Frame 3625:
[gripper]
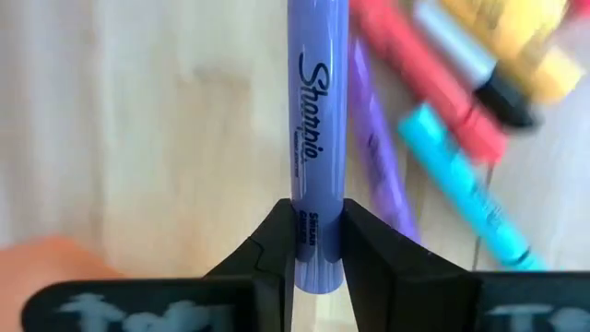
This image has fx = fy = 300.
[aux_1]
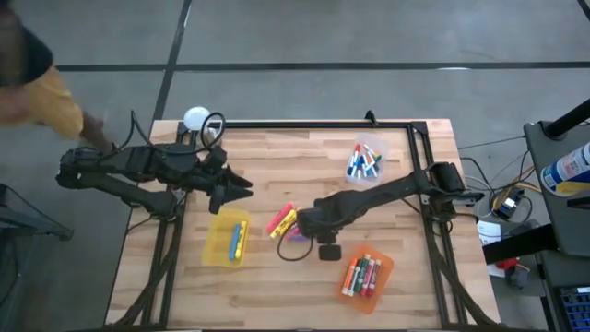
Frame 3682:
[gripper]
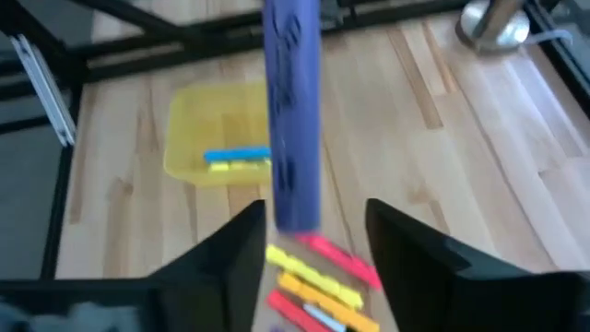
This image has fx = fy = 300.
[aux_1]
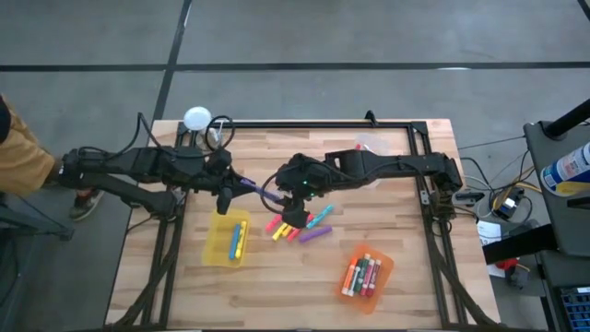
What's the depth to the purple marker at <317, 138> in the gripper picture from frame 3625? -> 8.6 cm
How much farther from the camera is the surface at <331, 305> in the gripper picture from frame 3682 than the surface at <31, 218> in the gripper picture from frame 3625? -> 13.6 cm
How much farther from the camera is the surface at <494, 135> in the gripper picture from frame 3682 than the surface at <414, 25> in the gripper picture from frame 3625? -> 25.4 cm
